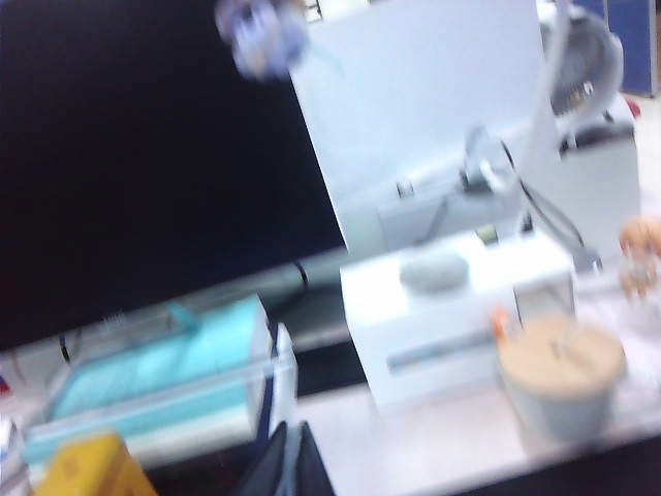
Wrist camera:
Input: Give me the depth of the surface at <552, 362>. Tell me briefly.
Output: I'd estimate 0.425 meters.
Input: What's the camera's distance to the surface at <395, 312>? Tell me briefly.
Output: 0.495 meters from the camera.
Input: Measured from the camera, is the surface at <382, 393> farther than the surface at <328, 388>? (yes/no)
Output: No.
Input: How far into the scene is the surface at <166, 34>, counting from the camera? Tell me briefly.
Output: Maybe 0.424 meters.
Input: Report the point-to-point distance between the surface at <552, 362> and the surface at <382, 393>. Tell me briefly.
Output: The distance is about 0.183 meters.
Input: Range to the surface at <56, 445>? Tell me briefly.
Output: It's roughly 0.508 meters from the lens.
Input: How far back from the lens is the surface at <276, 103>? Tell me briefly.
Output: About 0.451 meters from the camera.
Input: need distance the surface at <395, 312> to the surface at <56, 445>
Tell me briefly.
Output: ~0.392 meters
